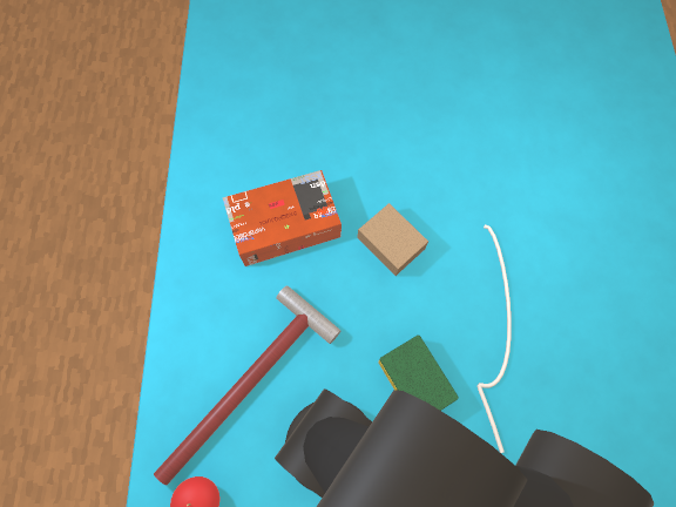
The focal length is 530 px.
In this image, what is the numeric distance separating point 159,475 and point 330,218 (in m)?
0.433

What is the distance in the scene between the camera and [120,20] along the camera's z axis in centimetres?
209.8

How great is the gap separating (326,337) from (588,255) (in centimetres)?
46.7

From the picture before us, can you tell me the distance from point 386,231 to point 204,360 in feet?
1.122

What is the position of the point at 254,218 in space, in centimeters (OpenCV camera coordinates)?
(-12.9, -5.4, 83.6)

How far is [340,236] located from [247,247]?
0.157 meters

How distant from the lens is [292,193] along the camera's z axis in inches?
33.51

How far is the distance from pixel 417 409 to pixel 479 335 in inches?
22.15

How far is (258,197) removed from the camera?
848 millimetres

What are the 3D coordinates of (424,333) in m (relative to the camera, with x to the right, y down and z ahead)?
(0.136, 0.127, 0.833)

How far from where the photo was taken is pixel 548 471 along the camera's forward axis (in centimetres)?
37.4

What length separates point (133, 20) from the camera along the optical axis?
2.099 metres

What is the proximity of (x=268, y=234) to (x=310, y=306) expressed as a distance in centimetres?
12.9

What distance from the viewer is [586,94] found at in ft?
3.249

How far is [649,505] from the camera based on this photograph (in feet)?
1.203

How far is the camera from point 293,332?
0.809m

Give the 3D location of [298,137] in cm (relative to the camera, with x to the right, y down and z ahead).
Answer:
(-6.9, -20.6, 95.2)

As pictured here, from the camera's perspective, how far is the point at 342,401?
662 millimetres
